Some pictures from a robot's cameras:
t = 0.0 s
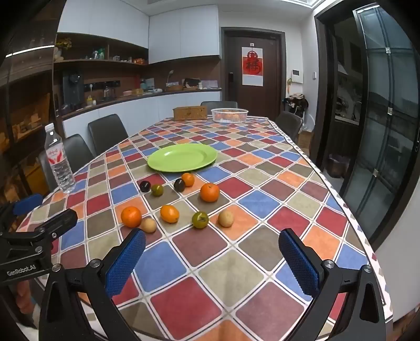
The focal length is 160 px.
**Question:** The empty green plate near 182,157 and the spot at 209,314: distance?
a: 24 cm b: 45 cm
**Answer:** b

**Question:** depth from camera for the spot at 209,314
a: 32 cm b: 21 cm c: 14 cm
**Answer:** c

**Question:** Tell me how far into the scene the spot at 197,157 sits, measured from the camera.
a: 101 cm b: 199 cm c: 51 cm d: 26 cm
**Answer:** c

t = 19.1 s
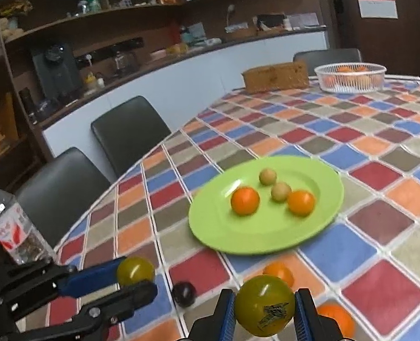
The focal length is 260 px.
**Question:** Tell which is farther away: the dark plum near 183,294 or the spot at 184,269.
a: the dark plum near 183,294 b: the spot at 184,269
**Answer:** b

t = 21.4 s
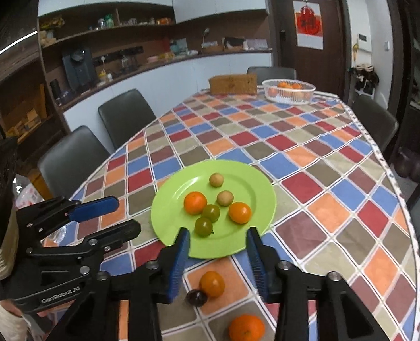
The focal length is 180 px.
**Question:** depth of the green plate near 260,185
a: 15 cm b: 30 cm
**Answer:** b

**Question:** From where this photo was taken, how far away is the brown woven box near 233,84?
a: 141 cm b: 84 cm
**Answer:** b

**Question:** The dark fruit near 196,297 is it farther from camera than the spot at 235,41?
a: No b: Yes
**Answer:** a

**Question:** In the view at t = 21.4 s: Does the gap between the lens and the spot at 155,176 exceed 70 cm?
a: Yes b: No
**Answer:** b

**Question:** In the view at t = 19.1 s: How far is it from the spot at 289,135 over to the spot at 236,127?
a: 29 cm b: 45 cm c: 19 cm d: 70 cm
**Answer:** c

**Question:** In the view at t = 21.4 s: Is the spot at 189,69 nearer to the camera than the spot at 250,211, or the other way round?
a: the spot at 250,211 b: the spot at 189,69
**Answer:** a

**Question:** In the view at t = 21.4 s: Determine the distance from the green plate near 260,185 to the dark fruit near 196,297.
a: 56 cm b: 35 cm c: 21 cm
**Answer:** c

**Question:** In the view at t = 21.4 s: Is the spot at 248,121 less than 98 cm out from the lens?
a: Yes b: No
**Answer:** a

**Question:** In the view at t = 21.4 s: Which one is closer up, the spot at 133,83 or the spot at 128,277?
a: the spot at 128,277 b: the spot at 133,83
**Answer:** a

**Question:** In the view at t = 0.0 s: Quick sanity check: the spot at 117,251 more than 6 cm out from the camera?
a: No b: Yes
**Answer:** b

